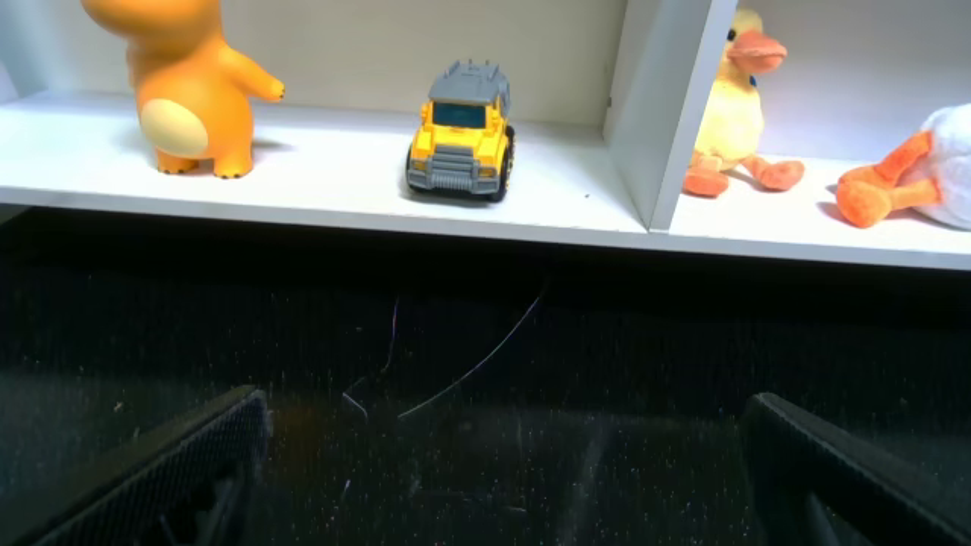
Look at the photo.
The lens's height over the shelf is 14.6 centimeters.
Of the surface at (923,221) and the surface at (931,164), the surface at (923,221) is lower.
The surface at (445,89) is 6.5 centimeters above the shelf.
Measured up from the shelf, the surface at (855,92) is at 5.5 centimeters.
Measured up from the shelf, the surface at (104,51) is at 3.7 centimeters.
